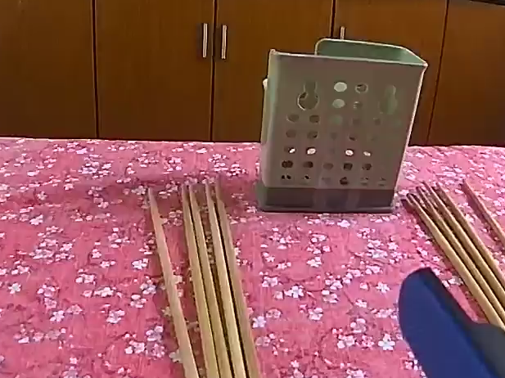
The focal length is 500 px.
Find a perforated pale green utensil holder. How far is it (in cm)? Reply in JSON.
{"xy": [340, 108], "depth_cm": 39.7}
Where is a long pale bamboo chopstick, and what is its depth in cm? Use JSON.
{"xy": [480, 208], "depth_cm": 43.5}
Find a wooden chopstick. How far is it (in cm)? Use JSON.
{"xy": [226, 230], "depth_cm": 39.6}
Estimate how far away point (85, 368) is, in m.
0.261
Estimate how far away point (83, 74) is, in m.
1.578
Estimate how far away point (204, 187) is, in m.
0.471
